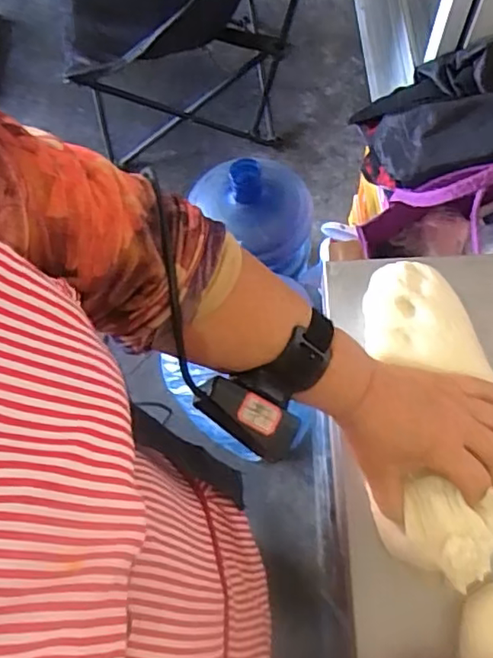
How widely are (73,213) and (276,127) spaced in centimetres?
137.4

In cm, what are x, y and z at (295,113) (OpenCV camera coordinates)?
(13.5, -59.3, 157.5)

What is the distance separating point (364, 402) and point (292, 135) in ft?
4.181

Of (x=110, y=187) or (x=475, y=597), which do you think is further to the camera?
(x=475, y=597)

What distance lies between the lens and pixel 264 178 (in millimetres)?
1051

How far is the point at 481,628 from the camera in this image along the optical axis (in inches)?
16.64

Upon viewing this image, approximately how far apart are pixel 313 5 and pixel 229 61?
375 millimetres

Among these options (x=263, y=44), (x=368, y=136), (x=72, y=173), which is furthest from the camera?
(x=263, y=44)

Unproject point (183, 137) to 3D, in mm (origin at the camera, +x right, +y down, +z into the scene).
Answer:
(-161, -496, 1504)

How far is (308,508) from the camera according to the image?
48.91 inches

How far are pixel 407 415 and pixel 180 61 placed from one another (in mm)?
1377

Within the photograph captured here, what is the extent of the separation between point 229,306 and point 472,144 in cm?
60.6

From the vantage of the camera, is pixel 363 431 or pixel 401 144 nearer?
pixel 363 431

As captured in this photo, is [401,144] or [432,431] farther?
[401,144]

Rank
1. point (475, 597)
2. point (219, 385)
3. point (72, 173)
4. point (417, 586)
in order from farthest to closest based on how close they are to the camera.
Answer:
point (417, 586)
point (475, 597)
point (219, 385)
point (72, 173)

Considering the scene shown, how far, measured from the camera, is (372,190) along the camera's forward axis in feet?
4.079

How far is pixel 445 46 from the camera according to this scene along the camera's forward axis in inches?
38.66

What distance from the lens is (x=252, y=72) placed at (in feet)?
4.222

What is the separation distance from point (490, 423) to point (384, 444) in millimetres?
85

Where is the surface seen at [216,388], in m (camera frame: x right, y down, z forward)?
(-0.018, 0.037, 0.395)

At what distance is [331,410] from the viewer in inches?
16.59

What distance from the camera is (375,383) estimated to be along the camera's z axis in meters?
0.427

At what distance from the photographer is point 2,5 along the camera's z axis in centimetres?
173.3
